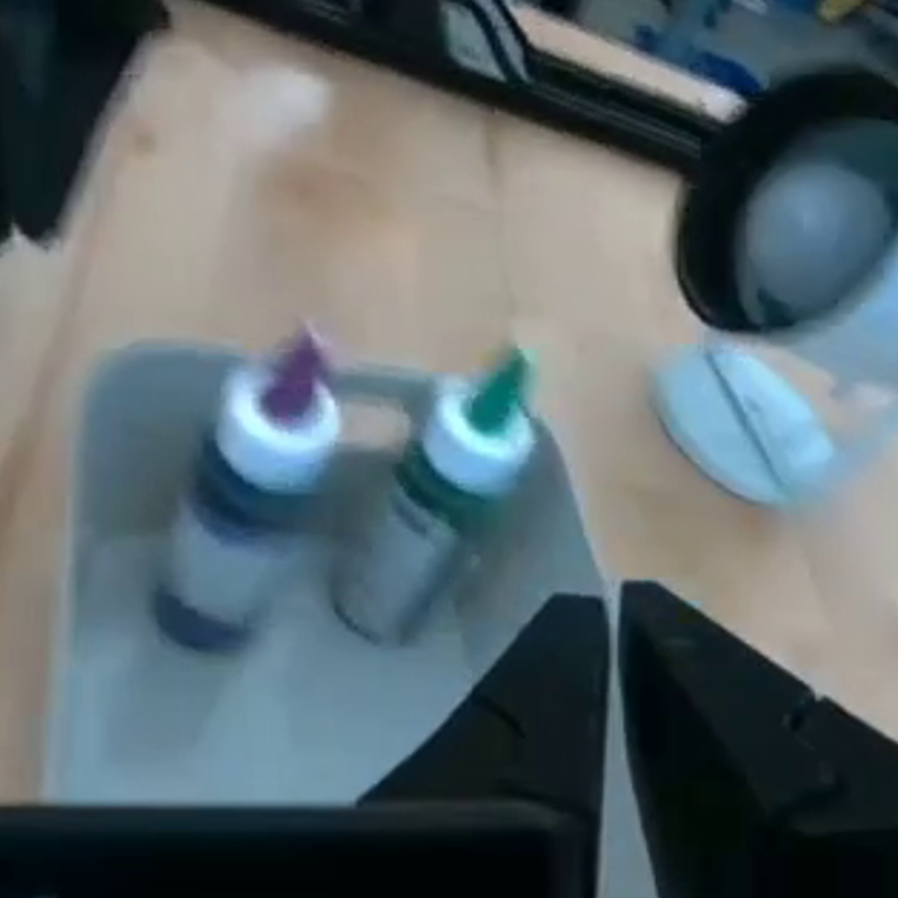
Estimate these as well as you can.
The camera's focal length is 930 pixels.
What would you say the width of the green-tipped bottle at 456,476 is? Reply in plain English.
It's about 2.8 cm across.
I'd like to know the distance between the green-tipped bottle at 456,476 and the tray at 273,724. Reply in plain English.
About 9.7 cm, straight-line.
